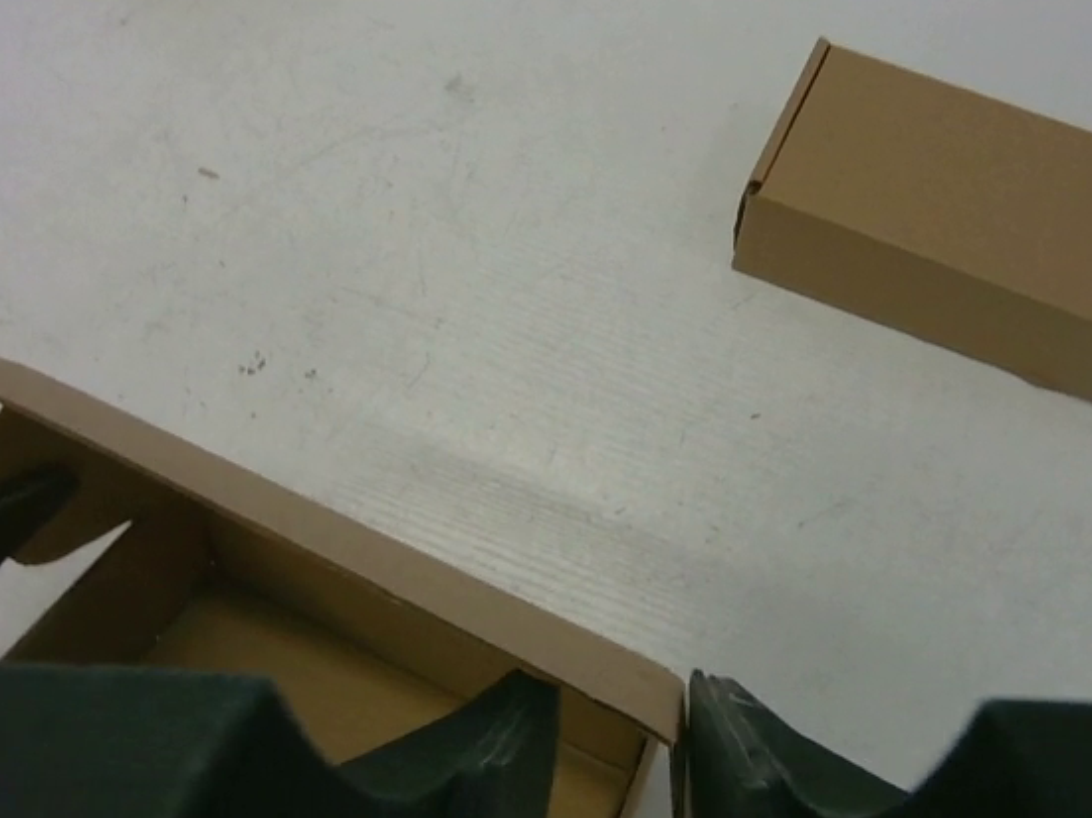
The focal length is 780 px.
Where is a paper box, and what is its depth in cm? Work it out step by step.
Location: (1055, 252)
Endpoints: (953, 349), (1034, 112)
Apparent size = √((1034 - 953)² + (349 - 112)²) = 250 px
True size ≈ 10.1 cm
Distance from the camera = focal length · true size / apparent size = 780 · 10.1 / 250 = 31.5 cm
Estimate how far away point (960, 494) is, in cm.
30.2
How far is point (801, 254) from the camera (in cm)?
31.9
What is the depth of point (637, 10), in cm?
41.2
